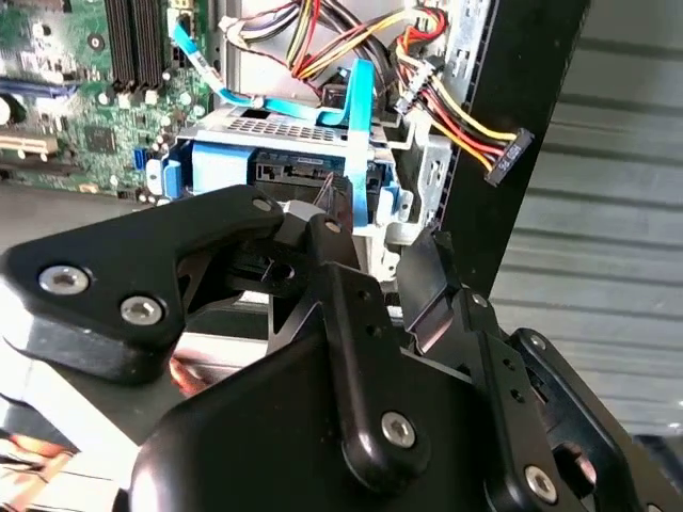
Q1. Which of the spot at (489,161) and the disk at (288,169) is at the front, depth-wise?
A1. the spot at (489,161)

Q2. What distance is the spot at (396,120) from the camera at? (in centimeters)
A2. 29 cm

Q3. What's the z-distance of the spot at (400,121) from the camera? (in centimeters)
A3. 28 cm

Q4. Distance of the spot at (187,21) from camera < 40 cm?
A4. yes

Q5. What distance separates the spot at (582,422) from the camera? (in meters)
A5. 0.10 m

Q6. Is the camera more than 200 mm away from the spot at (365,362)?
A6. no

